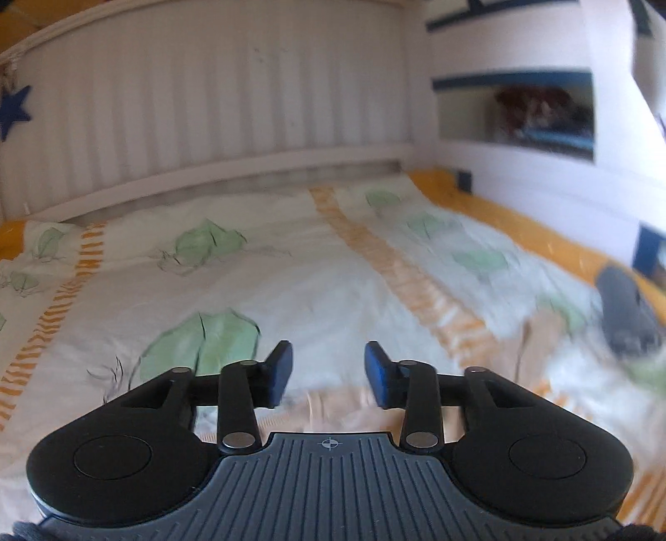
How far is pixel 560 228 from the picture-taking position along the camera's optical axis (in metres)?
0.707

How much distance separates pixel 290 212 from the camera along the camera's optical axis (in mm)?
1025

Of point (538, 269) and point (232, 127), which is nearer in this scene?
point (538, 269)

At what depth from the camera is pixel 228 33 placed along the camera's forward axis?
0.858 metres

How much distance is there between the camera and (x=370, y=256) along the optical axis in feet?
2.424

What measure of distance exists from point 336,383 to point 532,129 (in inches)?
54.43

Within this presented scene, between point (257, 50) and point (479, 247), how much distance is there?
1051 millimetres

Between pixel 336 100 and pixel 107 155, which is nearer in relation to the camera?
pixel 107 155

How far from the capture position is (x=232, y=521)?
3.8cm

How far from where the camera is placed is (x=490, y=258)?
2.212 feet

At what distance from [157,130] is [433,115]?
42.87 inches

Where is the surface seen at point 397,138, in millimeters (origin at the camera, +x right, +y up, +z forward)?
(303, 619, 1251)

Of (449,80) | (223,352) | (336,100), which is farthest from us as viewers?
(336,100)

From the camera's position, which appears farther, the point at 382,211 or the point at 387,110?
the point at 387,110

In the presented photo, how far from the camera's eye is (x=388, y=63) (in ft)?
3.612

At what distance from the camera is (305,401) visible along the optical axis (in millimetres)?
341

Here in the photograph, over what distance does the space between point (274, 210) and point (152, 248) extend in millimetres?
424

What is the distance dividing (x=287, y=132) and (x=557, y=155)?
945 mm

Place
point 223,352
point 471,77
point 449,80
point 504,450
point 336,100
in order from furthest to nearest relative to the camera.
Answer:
point 336,100, point 449,80, point 471,77, point 223,352, point 504,450

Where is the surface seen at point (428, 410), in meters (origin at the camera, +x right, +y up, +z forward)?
(0.026, -0.034, 0.072)

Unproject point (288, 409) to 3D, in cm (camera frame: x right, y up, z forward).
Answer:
(-4.8, -15.4, 33.9)

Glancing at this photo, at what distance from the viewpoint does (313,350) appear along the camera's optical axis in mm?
440

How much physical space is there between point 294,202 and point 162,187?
0.488 m
